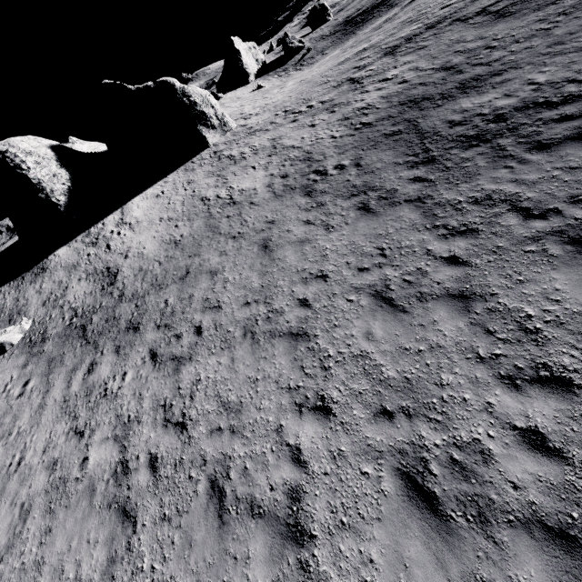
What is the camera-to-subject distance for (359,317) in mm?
7492

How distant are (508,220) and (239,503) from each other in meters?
8.89

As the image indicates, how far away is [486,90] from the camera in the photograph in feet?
37.2

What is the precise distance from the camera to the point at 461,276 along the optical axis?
6816 mm

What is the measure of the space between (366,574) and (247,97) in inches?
2175

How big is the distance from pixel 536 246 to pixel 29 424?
16742mm

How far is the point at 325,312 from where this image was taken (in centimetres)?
816

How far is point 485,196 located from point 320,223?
5.23 m

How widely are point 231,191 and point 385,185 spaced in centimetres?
979

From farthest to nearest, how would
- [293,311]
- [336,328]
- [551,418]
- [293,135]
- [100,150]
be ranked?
1. [100,150]
2. [293,135]
3. [293,311]
4. [336,328]
5. [551,418]

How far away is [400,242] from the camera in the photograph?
334 inches

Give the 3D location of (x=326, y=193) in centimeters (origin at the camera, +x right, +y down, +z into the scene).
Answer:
(149, -415, 1235)

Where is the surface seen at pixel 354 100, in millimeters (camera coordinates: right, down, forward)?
(3872, -11672, 17828)

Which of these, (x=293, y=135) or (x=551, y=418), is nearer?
(x=551, y=418)

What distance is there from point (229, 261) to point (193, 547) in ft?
30.1

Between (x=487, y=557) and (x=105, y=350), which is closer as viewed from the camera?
(x=487, y=557)

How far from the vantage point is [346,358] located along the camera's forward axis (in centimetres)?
692

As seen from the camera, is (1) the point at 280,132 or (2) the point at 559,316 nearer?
(2) the point at 559,316

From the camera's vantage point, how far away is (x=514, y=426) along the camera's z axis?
4.65m

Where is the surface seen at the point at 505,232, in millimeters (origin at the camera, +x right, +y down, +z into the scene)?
(5154, -1412, 7004)

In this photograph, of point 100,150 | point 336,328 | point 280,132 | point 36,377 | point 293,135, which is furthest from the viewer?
point 100,150

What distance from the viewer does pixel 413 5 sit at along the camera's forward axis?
30297mm

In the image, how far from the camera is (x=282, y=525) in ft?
17.4
